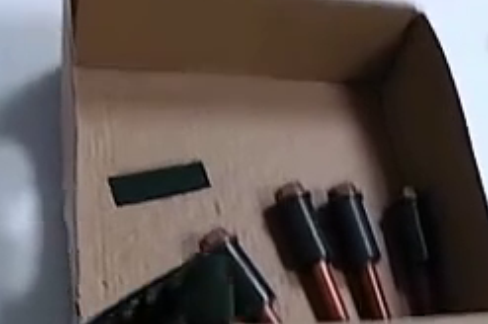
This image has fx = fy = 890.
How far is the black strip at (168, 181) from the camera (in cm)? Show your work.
Physical span ≈ 5.1 cm
Opposite edges: (110, 192), (206, 175)
Span in pixels = √((206 − 110)² + (192 − 175)²) = 97 px
Distance = focal length × physical span / span in pixels = 890 × 5.1 / 97 = 46.8 cm
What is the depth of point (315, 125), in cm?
51.8
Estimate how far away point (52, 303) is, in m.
0.42
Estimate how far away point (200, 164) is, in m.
0.48
